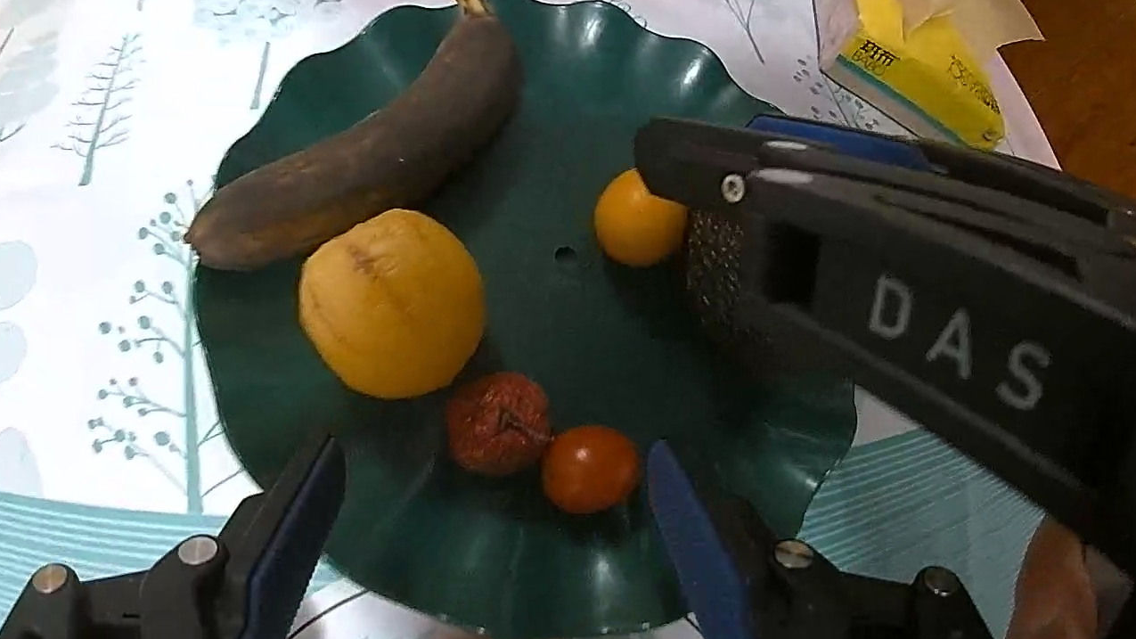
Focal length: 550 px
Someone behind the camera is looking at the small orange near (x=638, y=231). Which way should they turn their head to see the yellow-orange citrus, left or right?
left
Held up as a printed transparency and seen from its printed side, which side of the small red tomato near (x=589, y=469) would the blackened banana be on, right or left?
left
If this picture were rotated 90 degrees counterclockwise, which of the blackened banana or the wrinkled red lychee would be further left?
the blackened banana
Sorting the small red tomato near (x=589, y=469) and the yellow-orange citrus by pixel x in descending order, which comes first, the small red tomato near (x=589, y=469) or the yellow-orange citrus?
the small red tomato
